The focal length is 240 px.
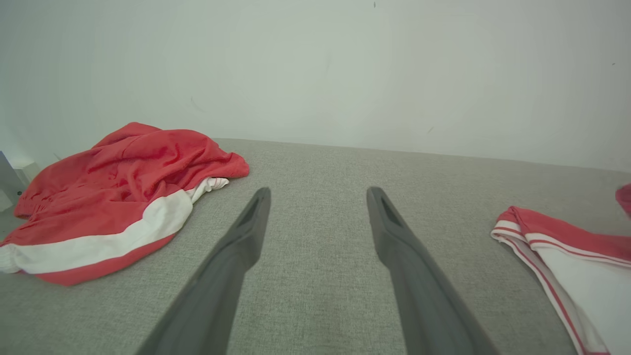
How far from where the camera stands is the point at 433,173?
1.182 ft

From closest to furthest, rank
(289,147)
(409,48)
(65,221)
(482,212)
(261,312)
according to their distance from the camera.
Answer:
(261,312) < (65,221) < (482,212) < (289,147) < (409,48)

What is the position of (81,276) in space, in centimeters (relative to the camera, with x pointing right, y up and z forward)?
(-19.5, -7.3, 18.8)

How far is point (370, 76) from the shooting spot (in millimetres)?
533

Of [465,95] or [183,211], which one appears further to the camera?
[465,95]

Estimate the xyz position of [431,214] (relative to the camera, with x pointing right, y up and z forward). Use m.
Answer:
(0.135, -0.030, 0.275)

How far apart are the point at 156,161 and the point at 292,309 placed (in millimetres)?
252

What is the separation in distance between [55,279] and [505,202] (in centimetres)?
48.2

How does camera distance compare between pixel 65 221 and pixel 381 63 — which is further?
pixel 381 63

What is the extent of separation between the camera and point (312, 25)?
0.491 m

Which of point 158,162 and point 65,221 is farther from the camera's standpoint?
point 158,162

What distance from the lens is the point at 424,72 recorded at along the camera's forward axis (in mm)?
524

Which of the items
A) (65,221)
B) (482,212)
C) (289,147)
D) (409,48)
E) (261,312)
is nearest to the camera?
(261,312)

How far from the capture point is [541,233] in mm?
218

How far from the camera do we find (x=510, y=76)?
0.516 metres

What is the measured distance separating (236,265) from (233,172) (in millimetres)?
257

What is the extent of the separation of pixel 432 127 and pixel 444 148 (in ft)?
0.221

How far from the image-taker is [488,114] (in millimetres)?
561

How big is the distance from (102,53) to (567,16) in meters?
1.023

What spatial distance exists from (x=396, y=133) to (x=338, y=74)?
0.202m

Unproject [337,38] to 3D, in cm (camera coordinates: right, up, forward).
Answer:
(4.6, 32.0, 50.0)

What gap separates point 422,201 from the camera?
29.6 cm

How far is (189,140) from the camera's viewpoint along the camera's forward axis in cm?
30.5
